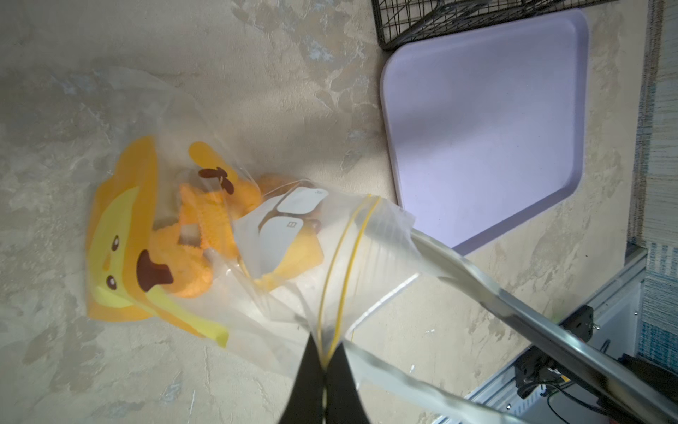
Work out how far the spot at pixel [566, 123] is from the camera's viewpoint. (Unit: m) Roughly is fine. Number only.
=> 0.32
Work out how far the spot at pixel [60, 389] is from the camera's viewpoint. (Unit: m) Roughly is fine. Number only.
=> 0.17
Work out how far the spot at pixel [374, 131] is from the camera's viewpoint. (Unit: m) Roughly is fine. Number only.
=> 0.22
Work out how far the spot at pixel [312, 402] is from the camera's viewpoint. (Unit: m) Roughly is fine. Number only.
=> 0.06
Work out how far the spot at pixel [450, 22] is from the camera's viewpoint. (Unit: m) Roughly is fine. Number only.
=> 0.23
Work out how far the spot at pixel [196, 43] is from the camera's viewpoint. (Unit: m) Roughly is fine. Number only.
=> 0.17
